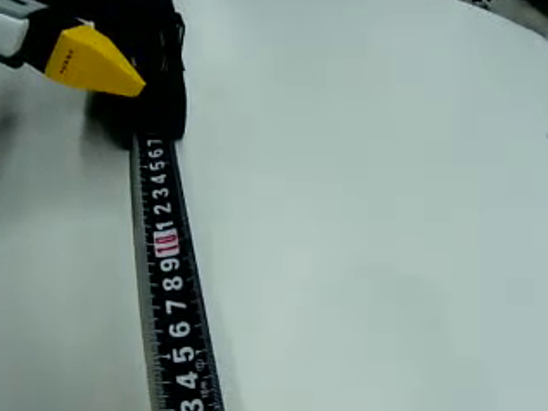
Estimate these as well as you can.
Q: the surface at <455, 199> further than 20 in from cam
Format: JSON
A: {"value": false}
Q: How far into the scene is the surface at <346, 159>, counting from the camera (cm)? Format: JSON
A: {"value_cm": 22}
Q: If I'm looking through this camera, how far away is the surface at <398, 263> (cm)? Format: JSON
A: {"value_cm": 17}
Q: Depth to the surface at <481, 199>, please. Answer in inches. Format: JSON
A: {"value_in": 8}
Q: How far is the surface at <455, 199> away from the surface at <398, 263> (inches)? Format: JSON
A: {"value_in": 3}
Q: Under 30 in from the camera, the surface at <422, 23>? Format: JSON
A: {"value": true}
